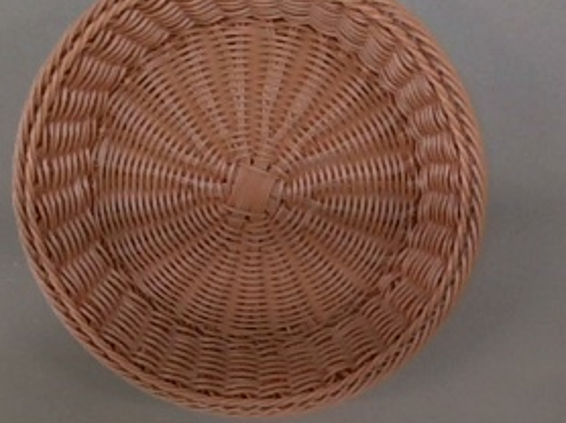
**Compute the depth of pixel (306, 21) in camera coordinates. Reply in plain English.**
The camera is 20.0 inches from pixel (306, 21).

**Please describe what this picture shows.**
The picture shows an empty, round, reddish-brown wicker basket viewed from above on a plain grey surface.

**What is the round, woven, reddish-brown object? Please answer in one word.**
Basket

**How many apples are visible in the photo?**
There are none.

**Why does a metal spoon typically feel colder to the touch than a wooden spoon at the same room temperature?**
Metal conducts heat away from the skin more quickly than wood does.

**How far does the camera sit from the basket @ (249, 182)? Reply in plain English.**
The depth is 21.0 inches.

